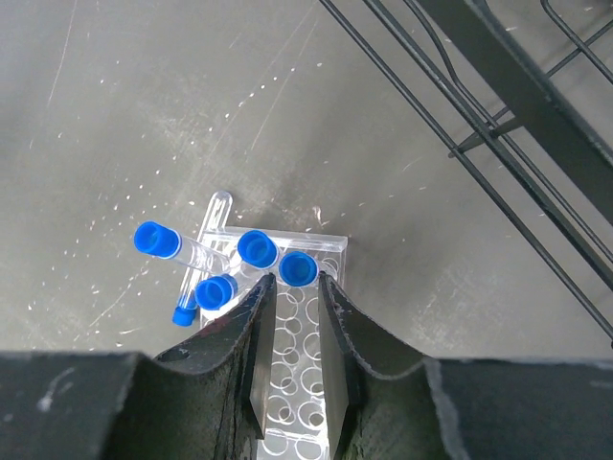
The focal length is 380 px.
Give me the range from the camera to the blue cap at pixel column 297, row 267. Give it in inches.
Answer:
~5.2in
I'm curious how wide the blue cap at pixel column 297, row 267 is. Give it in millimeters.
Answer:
~13mm
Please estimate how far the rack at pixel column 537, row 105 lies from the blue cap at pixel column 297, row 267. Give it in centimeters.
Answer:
~8.7cm
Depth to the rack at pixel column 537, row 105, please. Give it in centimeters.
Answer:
~6.3cm
